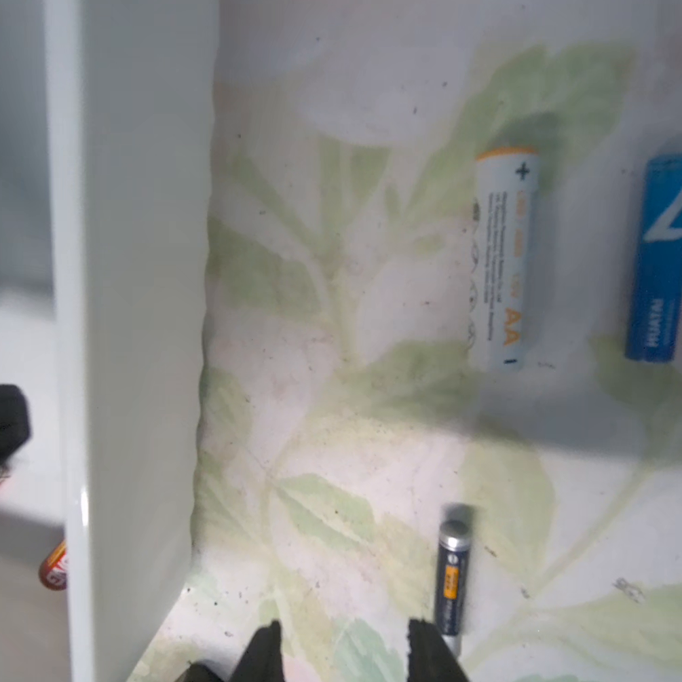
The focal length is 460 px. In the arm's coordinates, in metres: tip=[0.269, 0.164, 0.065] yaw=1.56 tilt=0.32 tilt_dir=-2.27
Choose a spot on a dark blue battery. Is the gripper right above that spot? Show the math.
Dark blue battery: at (451, 579)
Spot straight below the gripper: (376, 506)
Gap right in the picture ≈ 0.024 m
Gap up in the picture ≈ -0.016 m
Picture right, in the arm's axes = (cos(yaw), sin(yaw)) = (cos(1.56), sin(1.56)) = (0.011, 1.000)
Picture up, in the arm's axes = (-sin(yaw), cos(yaw)) = (-1.000, 0.011)
Move = gap right * picture right + gap up * picture up = 0.024 * (0.011, 1.000) + (-0.016) * (-1.000, 0.011) = (0.016, 0.024) m
New position = tip + move = (0.269, 0.164) + (0.016, 0.024) = (0.285, 0.188) m
Length of the move = sqrt(0.016^2 + 0.024^2) = 0.029 m
Lined up (within 0.02 m)? 0.029 >= 0.02, so no
